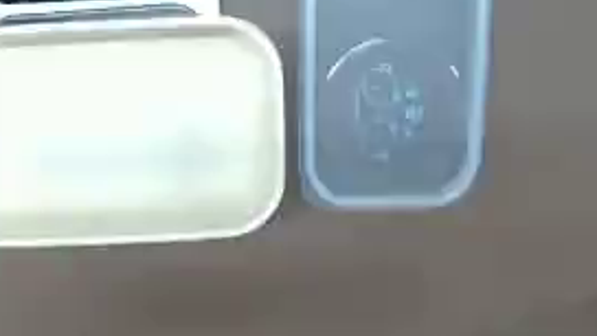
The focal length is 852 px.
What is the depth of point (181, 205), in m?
0.510
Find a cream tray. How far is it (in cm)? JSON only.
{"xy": [100, 130], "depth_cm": 50.3}
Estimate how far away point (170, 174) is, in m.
0.507
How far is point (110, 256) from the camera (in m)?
0.569
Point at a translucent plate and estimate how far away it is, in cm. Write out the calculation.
Pixel: (398, 54)
Endpoints: (299, 49), (488, 54)
Size in the image = √((488 - 299)² + (54 - 49)²) = 189 px
True size ≈ 11.8 cm
Depth = focal length · true size / size in the image = 852 · 11.8 / 189 = 53.2 cm
